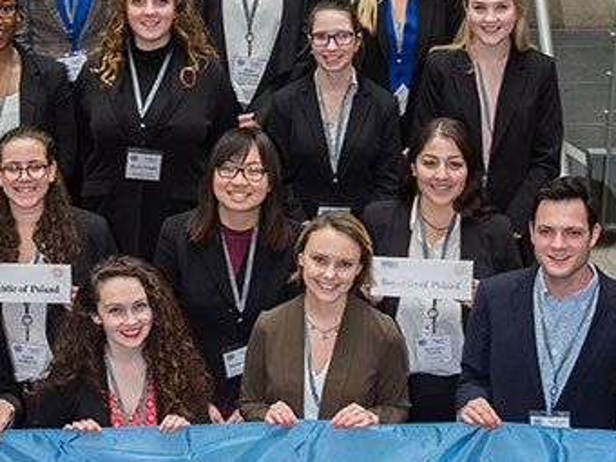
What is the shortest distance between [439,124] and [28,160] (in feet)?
4.36

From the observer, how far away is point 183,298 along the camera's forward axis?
5462mm

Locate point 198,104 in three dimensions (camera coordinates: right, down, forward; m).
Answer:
(-0.38, -0.44, 5.91)

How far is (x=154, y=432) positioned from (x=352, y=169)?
144cm

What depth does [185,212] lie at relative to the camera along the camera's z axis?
5615 mm

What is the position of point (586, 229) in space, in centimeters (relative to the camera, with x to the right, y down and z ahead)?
(81, -1, 495)

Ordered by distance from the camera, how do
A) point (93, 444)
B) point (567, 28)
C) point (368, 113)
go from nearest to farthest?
point (93, 444), point (368, 113), point (567, 28)

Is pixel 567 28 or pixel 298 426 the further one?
pixel 567 28

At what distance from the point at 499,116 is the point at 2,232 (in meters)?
1.78

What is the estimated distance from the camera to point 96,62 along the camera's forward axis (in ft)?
19.5

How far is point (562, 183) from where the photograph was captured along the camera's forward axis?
499cm

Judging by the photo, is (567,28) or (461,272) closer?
(461,272)

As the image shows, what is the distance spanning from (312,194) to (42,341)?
1.12 meters

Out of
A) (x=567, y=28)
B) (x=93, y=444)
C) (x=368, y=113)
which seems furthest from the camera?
(x=567, y=28)

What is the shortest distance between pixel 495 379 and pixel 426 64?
1.38m

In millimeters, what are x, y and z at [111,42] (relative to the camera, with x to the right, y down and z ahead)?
(-686, -658, 5893)

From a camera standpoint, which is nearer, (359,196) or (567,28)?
(359,196)

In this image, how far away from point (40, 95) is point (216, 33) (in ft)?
2.59

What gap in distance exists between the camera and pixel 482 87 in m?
5.98

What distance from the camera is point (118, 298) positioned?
193 inches

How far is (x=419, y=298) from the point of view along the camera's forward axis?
5434 millimetres

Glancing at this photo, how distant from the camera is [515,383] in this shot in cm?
508

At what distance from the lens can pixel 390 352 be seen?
5.11 metres
